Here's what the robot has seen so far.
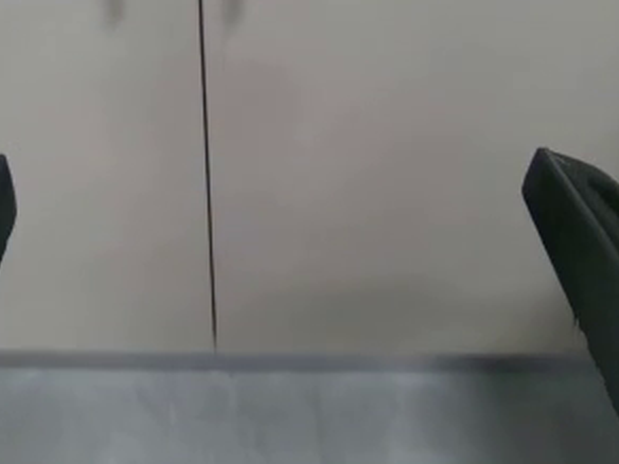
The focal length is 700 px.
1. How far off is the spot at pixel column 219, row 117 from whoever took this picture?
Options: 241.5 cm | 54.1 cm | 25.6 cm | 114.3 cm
54.1 cm
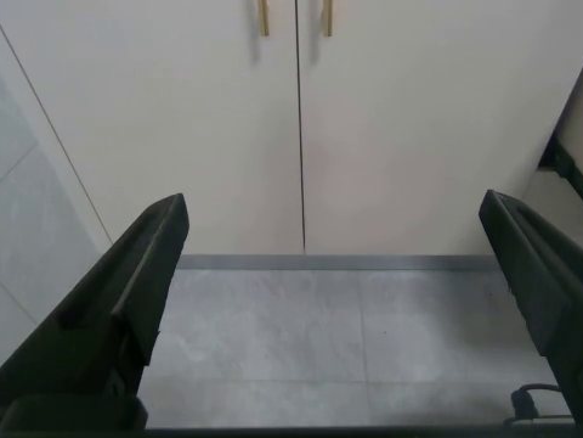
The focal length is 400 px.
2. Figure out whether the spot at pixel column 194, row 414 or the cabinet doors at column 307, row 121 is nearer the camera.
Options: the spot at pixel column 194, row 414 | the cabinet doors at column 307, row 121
the cabinet doors at column 307, row 121
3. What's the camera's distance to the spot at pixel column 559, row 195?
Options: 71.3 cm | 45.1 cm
71.3 cm
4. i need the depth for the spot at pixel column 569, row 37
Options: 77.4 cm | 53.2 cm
53.2 cm
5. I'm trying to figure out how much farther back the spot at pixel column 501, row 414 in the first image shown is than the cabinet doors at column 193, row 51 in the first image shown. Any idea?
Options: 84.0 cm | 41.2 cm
41.2 cm
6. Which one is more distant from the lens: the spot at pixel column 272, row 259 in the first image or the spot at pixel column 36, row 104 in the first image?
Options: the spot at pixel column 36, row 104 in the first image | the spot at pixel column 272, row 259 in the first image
the spot at pixel column 272, row 259 in the first image
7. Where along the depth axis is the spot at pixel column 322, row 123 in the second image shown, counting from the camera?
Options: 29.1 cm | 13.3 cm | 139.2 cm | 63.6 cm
63.6 cm
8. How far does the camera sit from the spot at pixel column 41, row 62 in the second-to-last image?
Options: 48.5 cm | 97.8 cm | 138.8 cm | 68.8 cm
48.5 cm
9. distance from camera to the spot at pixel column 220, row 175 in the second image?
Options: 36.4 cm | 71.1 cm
71.1 cm
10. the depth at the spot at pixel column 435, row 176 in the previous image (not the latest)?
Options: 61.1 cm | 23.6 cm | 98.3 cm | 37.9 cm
61.1 cm
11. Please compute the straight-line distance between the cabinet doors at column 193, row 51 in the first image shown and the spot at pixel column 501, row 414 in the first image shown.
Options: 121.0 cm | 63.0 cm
63.0 cm
